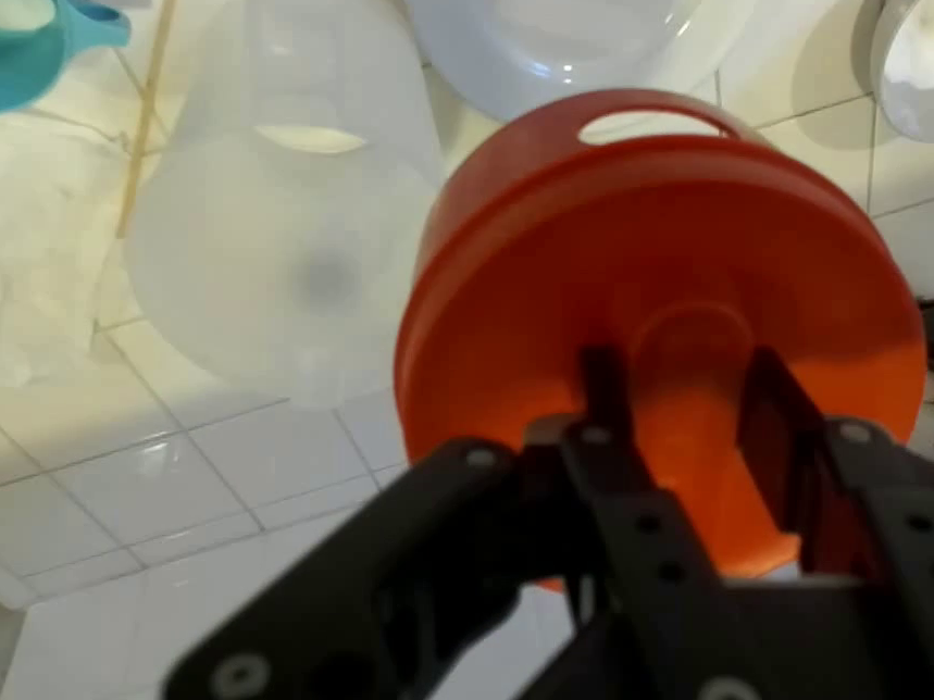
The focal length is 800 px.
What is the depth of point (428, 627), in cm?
10.4
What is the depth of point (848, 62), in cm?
53.5
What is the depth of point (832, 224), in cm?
15.8
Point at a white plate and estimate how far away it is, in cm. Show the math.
Pixel: (567, 5)
Edge pixels: (412, 19), (746, 19)
Size in pixels = 746 - 412 = 334 px
Physical size ≈ 19.9 cm
Depth = focal length · physical size / size in pixels = 800 · 19.9 / 334 = 47.7 cm
